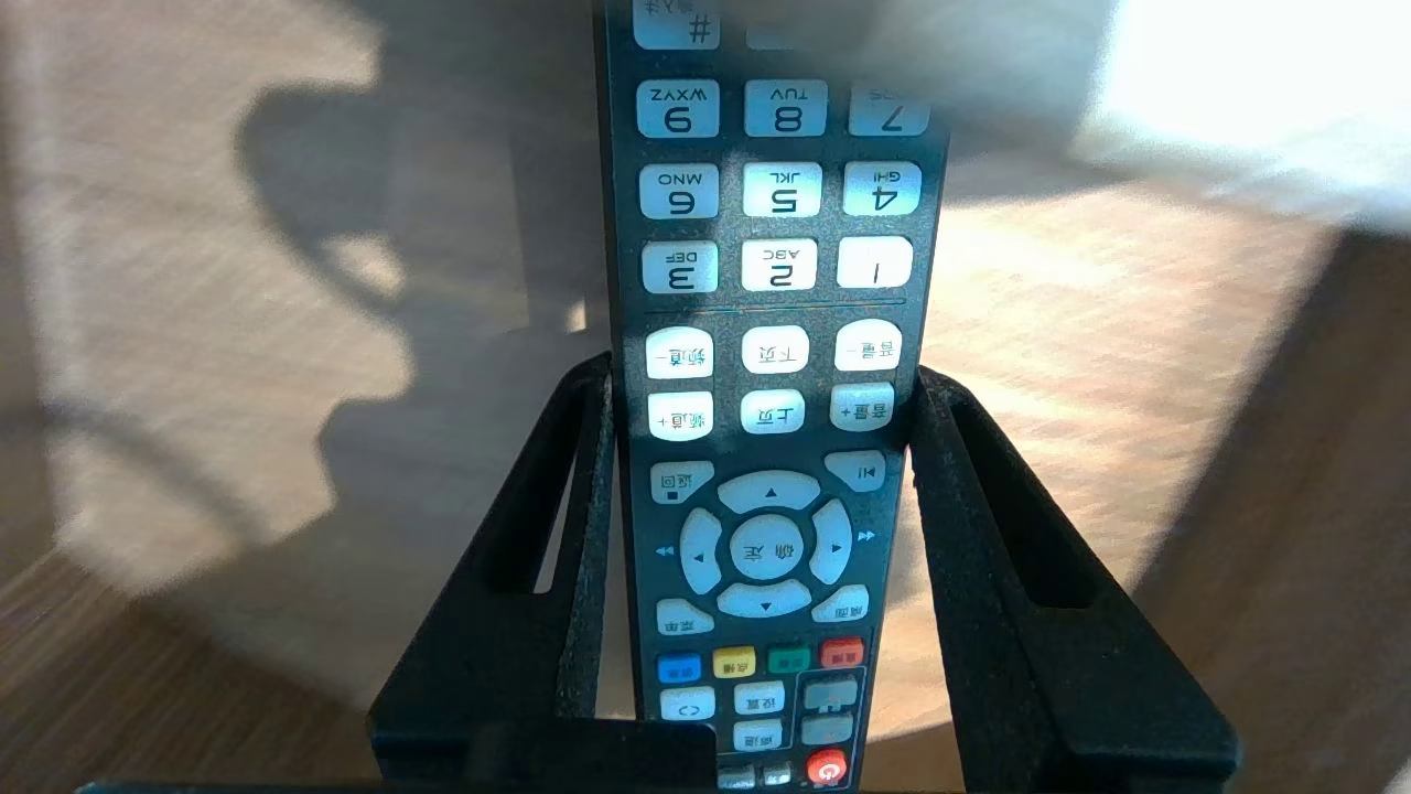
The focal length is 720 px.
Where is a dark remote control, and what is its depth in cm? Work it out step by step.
Pixel: (772, 330)
Edge pixels: (616, 395), (911, 395)
Apparent size = 911 − 616 = 295 px
Actual size ≈ 5.0 cm
Distance from the camera = focal length × actual size / apparent size = 720 × 5.0 / 295 = 12.2 cm
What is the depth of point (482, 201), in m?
0.132
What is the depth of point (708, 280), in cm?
11.2
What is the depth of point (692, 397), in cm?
11.9
